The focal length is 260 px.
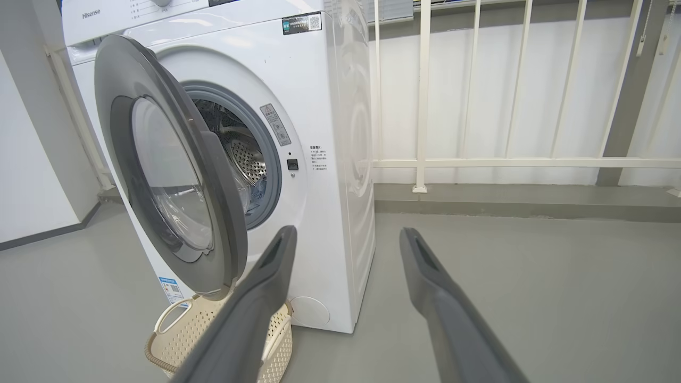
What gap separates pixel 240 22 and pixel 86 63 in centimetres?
37.9

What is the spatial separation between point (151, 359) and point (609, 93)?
173.3 cm

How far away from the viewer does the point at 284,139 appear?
19.43 inches

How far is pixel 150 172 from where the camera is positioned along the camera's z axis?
0.590 metres

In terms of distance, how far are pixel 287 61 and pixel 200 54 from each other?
0.557 feet

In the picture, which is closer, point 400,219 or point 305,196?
point 305,196

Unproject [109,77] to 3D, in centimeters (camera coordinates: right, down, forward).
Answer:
(-39.8, -19.5, 43.1)

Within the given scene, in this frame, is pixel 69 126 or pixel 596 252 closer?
pixel 596 252

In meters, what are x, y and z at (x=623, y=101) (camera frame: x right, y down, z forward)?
(1.159, -0.364, 0.997)

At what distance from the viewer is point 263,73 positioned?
1.438ft

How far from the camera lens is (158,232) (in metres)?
0.594

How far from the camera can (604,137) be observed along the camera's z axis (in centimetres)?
104.7

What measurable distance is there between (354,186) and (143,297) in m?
0.819

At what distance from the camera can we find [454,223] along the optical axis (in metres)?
1.151

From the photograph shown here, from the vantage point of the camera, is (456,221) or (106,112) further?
(456,221)

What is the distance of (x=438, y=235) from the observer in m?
1.076

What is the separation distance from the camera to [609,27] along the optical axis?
0.942 m

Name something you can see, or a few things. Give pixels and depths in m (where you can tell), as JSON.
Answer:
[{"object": "white railing", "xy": [423, 106], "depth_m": 1.111}, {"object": "perforated steel drum", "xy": [246, 159]}, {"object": "grey gasket", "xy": [272, 159], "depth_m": 0.511}]
